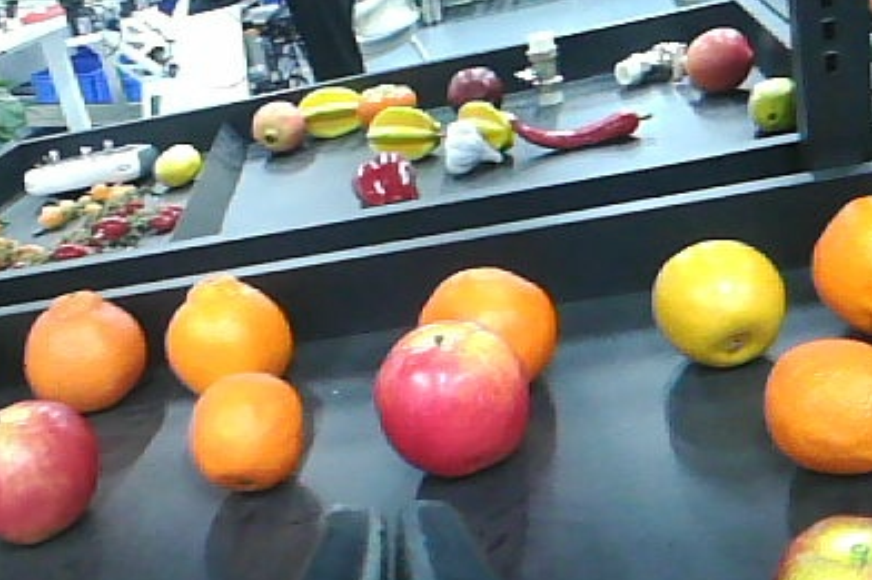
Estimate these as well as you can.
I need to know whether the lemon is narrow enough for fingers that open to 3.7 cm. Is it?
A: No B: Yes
A

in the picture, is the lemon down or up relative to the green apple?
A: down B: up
A

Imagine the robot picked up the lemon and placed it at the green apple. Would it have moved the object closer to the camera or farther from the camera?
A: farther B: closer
A

